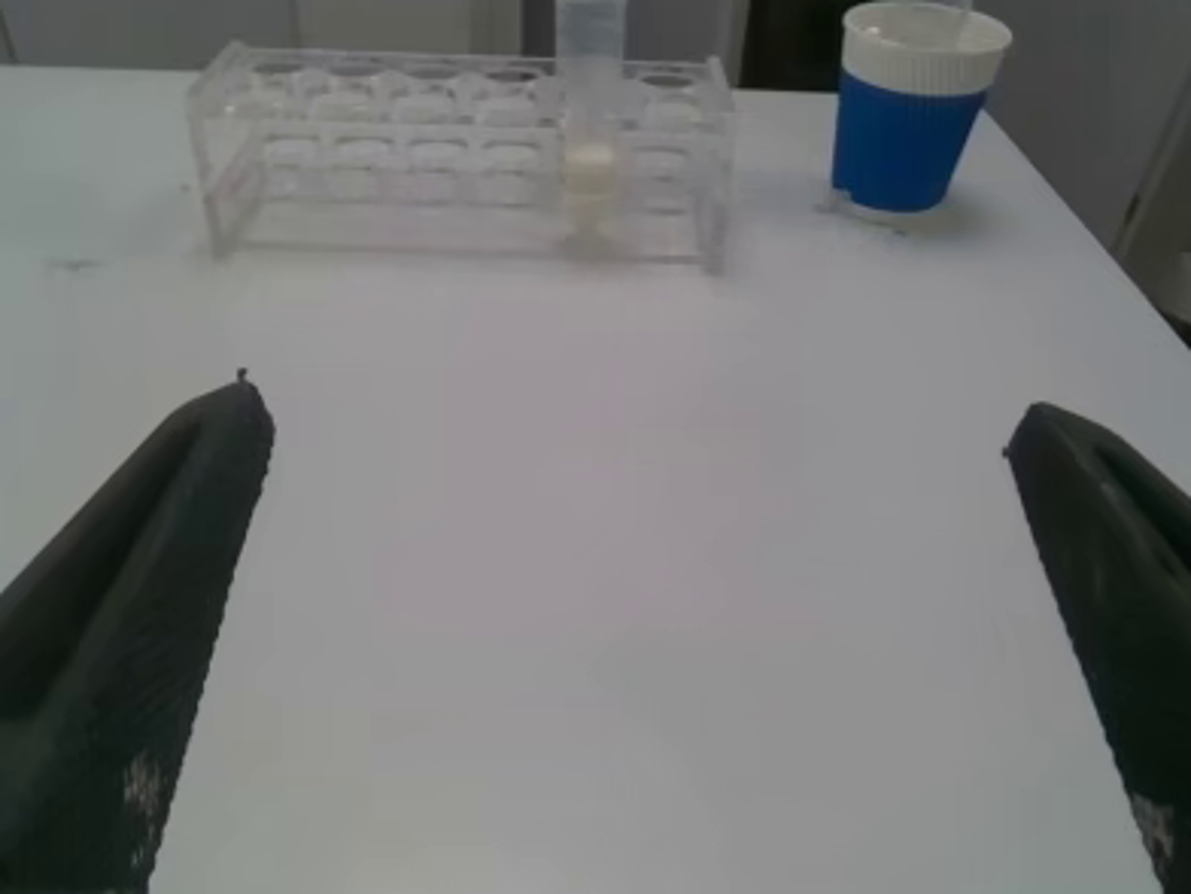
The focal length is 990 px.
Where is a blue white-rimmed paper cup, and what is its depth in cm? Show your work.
Position in the image: (912, 89)
Edges: (911, 212), (930, 3)
Size in the image = √((930 - 911)² + (212 - 3)²) = 210 px
Real size ≈ 9.6 cm
Depth = focal length · real size / size in the image = 990 · 9.6 / 210 = 45.3 cm
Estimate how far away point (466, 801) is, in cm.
25.0
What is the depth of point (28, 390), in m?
0.376
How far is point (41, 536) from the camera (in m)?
0.316
